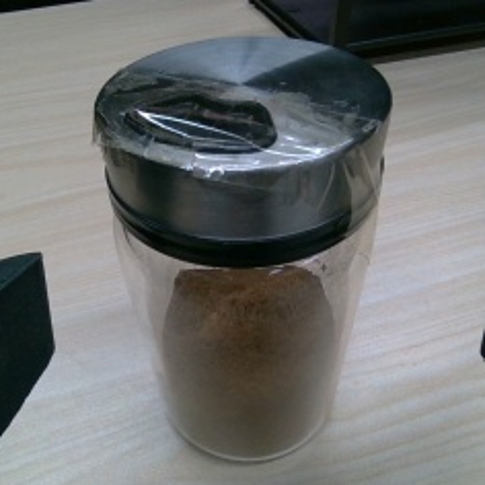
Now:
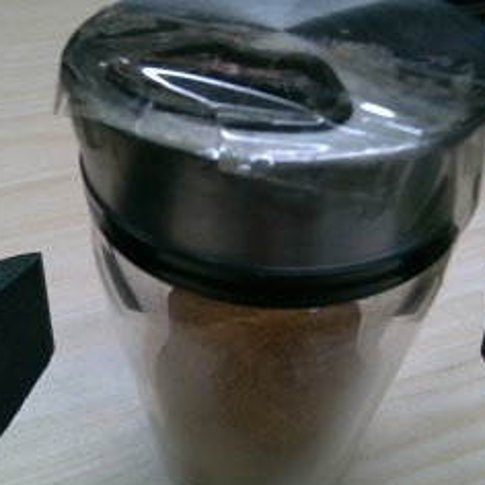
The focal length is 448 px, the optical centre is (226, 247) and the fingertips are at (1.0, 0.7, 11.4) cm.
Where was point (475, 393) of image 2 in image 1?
[436, 366]
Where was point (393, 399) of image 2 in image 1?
[365, 372]
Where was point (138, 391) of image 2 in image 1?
[150, 368]
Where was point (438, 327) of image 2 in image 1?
[407, 313]
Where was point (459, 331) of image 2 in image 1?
[425, 315]
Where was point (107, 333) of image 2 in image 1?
[123, 324]
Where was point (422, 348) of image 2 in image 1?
[392, 330]
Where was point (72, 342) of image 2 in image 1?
[93, 332]
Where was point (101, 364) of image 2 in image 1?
[118, 349]
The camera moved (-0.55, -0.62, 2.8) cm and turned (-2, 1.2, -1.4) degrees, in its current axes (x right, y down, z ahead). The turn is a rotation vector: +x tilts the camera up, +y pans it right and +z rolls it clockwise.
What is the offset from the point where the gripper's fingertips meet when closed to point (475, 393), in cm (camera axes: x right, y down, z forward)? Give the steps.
In image 1: (436, 366)
Lens distortion: small
Without the rotation = (436, 366) rotated by (2, -1.2, 1.4) degrees = (420, 353)
Parallax in x = 420 - 475 = -55 px
Pixels from centre = 420 - 226 = 194 px
Depth = (focal length * move right - pixels from centre * move ahead) / parallax = (448 * (-0.55) - 194 * 2.8) / (-55) = (-246.4 - 543.2) / (-55) = -789.6 / (-55) = 14.4 cm
Right of the camera = (x - centre x) * depth / focal length = (475 - 226) * 14.4 / 448 = 8.0 cm
Down from the camera = (y - centre y) * depth / focal length = (393 - 247) * 14.4 / 448 = 4.7 cm
Offset = (right, down, depth) - fingertips = (8.0, 4.7, 14.4) - (1.0, 0.7, 11.4) = (7.0, 4.0, 3.0) cm
Would closing now pinch that exact spot? no
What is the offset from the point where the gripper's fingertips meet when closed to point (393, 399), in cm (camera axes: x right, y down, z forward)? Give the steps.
In image 1: (365, 372)
Lens distortion: small
Without the rotation = (365, 372) rotated by (2, -1.2, 1.4) degrees = (351, 358)
Parallax in x = 351 - 393 = -42 px
Pixels from centre = 351 - 226 = 125 px
Depth = (focal length * move right - pixels from centre * move ahead) / parallax = (448 * (-0.55) - 125 * 2.8) / (-42) = (-246.4 - 350) / (-42) = -596.4 / (-42) = 14.2 cm
Right of the camera = (x - centre x) * depth / focal length = (393 - 226) * 14.2 / 448 = 5.3 cm
Down from the camera = (y - centre y) * depth / focal length = (399 - 247) * 14.2 / 448 = 4.8 cm
Offset = (right, down, depth) - fingertips = (5.3, 4.8, 14.2) - (1.0, 0.7, 11.4) = (4.3, 4.1, 2.8) cm
Would closing now pinch that exact spot? no
